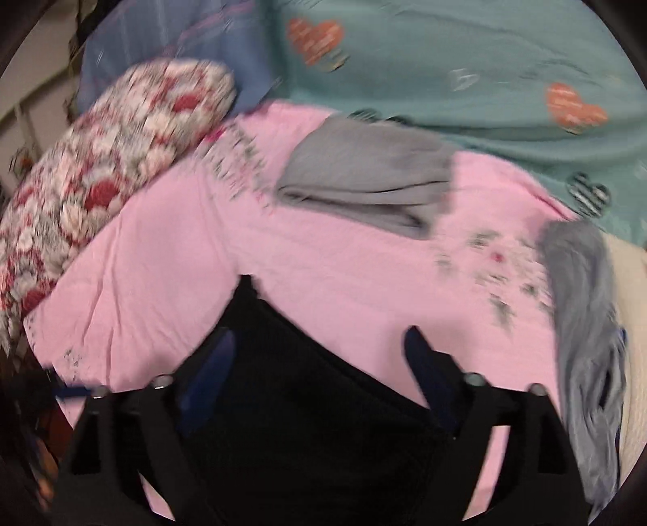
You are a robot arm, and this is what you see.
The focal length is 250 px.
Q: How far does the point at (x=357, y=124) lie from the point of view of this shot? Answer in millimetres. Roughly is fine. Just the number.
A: 373
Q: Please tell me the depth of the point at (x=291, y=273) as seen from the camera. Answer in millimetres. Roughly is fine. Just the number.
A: 323
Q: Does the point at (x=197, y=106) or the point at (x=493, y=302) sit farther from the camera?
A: point at (x=197, y=106)
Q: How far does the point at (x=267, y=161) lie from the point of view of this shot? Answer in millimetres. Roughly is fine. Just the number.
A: 446
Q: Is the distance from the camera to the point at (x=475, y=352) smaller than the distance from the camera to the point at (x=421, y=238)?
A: yep
